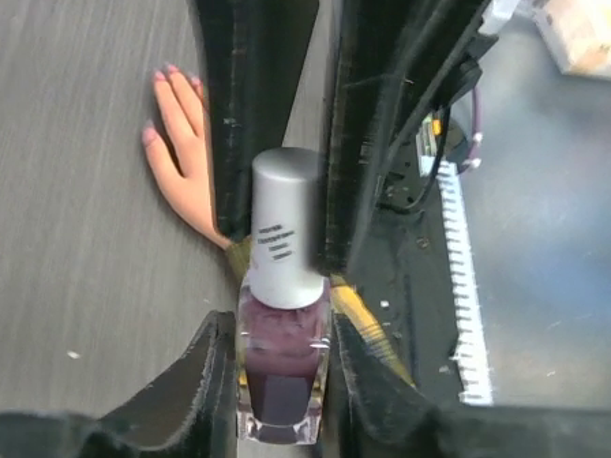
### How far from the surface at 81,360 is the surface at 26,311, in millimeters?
Around 48 mm, point to point.

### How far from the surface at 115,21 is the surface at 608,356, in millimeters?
Around 544 mm, point to point.

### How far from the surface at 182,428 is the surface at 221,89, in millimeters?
Around 53 mm, point to point.

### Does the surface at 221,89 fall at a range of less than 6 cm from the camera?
No.

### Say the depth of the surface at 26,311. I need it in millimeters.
Depth: 337 mm.

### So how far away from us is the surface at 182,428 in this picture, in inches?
About 2.7 in.

